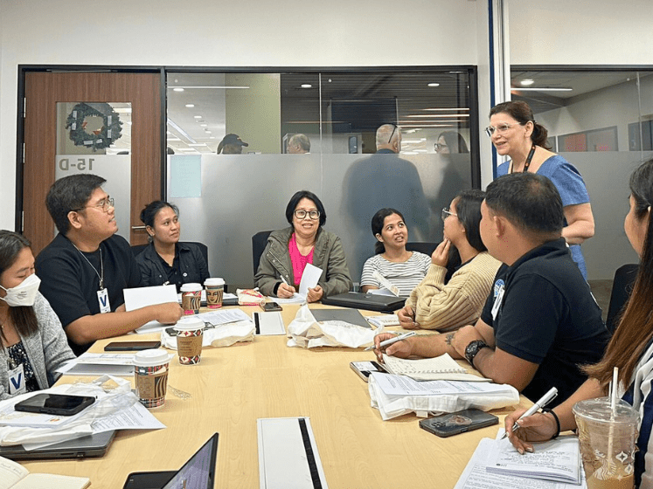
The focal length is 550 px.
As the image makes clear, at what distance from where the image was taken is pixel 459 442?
1.17 meters

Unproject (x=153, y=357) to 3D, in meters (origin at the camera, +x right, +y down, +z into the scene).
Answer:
(-0.42, 0.27, 1.31)

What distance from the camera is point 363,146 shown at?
4.37 metres

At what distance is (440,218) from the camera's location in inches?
175

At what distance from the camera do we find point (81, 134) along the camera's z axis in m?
4.10

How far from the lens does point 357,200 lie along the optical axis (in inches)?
173

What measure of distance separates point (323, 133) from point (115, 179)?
1624 mm

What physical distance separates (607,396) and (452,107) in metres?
3.59

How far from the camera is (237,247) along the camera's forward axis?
4.30 meters

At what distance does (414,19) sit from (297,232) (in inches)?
80.3

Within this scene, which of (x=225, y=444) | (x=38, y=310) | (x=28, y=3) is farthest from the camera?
(x=28, y=3)

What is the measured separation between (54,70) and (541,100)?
3.72m

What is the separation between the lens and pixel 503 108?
9.40 feet

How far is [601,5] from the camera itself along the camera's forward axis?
4.39 meters

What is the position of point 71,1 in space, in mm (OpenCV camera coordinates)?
(-1902, -1814, 4046)

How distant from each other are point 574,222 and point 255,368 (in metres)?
1.75

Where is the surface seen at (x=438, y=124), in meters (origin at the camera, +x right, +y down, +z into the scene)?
(0.89, -0.96, 4.44)

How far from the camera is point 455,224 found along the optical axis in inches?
93.3

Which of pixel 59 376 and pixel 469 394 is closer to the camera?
pixel 469 394

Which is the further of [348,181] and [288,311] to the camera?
[348,181]

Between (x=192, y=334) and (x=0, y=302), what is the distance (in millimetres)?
606

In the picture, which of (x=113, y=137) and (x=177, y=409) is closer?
(x=177, y=409)

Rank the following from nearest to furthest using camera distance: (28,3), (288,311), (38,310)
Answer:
(38,310) → (288,311) → (28,3)
